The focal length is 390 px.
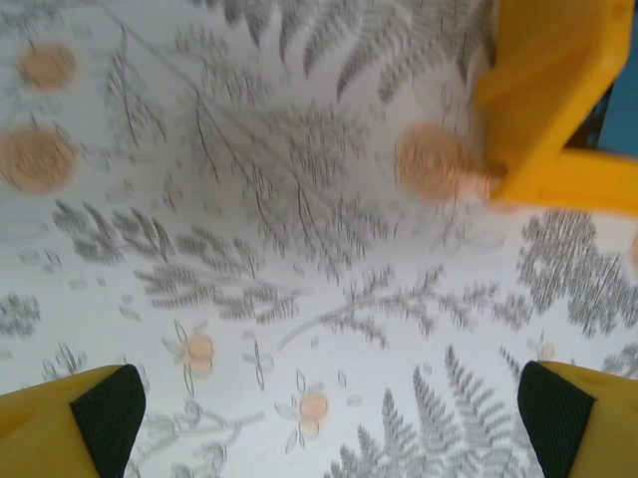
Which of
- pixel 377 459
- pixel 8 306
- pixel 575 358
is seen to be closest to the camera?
pixel 8 306

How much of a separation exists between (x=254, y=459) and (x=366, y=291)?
0.299 ft

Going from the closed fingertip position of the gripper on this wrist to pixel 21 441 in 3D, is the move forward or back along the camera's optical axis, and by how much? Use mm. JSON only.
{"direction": "back", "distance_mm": 33}

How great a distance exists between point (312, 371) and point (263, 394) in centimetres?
2.4

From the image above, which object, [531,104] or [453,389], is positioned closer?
[531,104]

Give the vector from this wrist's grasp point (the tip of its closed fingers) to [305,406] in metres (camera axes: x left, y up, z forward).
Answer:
(0.010, -0.043, 0.084)

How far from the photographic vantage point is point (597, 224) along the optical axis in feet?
0.689

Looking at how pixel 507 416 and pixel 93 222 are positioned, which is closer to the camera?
pixel 93 222

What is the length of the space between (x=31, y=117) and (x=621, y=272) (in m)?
0.299

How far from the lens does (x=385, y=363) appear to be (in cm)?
18.6

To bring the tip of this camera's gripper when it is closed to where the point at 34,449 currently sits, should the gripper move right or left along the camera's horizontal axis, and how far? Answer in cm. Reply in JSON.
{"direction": "left", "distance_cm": 4.8}

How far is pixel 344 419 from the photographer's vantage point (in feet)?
0.595

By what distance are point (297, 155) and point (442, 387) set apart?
0.133 m

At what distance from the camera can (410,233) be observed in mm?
189

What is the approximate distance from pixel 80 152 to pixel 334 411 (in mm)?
160

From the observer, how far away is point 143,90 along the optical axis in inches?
6.60

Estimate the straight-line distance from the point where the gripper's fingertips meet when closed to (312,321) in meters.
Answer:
0.086

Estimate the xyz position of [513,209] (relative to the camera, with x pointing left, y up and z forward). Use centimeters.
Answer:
(-9.9, 1.6, 20.0)

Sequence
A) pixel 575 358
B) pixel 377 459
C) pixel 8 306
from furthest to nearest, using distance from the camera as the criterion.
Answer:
pixel 575 358
pixel 377 459
pixel 8 306

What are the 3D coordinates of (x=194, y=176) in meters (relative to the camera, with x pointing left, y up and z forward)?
(0.056, 0.028, 0.171)

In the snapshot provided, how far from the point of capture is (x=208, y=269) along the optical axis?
6.75 inches

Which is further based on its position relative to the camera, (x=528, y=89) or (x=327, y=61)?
(x=327, y=61)

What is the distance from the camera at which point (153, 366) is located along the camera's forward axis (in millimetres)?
166

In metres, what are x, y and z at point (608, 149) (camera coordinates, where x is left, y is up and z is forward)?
(-0.128, 0.040, 0.171)

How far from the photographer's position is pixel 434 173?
192mm

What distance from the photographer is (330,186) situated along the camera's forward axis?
0.599 ft

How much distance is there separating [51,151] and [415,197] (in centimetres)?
16.2
